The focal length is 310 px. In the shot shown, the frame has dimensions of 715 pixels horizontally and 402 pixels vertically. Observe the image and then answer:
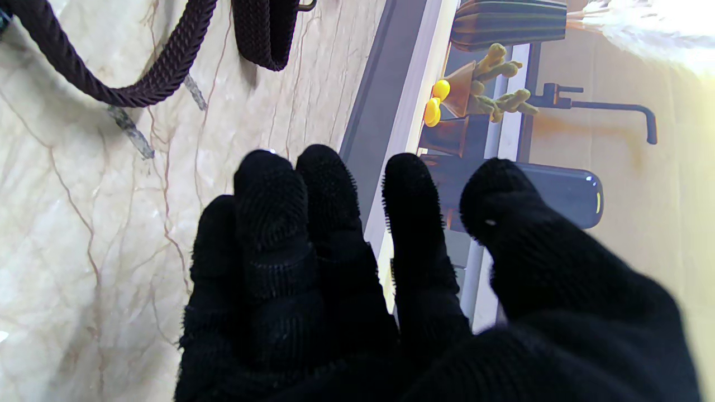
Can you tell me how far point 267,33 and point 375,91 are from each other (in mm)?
368

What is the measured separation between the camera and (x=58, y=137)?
0.467 ft

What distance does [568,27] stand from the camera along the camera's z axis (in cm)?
50.8

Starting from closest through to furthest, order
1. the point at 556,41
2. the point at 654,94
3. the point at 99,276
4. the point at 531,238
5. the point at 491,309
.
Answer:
1. the point at 531,238
2. the point at 99,276
3. the point at 491,309
4. the point at 654,94
5. the point at 556,41

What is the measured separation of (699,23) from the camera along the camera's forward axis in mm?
456

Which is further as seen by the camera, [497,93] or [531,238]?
[497,93]

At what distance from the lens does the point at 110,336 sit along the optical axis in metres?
0.19

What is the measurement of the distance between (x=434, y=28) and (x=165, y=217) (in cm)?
57.7

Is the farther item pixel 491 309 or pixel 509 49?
pixel 509 49

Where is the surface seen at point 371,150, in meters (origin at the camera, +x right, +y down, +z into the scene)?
(0.024, -0.088, 0.530)

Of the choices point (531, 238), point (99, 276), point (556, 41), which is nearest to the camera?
point (531, 238)

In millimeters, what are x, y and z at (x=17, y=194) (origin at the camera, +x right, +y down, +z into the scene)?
(-149, -3, 131)

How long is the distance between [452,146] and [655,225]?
27.1 centimetres

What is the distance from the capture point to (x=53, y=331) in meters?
0.15

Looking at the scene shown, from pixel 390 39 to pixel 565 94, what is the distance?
33.3 centimetres

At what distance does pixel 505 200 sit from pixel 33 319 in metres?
0.21

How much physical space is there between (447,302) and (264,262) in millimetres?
62

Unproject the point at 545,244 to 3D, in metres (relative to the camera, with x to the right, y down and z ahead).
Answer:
(0.040, 0.009, 0.064)

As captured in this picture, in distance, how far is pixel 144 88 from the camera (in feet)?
0.49

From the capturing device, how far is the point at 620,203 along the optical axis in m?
0.39

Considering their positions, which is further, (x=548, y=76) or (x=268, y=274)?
(x=548, y=76)

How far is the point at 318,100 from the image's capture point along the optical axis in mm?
418

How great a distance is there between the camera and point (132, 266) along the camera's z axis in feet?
0.63
